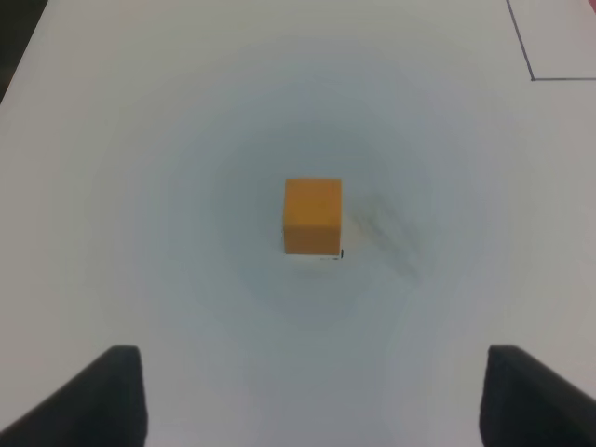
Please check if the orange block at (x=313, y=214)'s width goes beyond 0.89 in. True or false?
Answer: True
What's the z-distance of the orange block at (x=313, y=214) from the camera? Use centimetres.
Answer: It's 38 cm away.
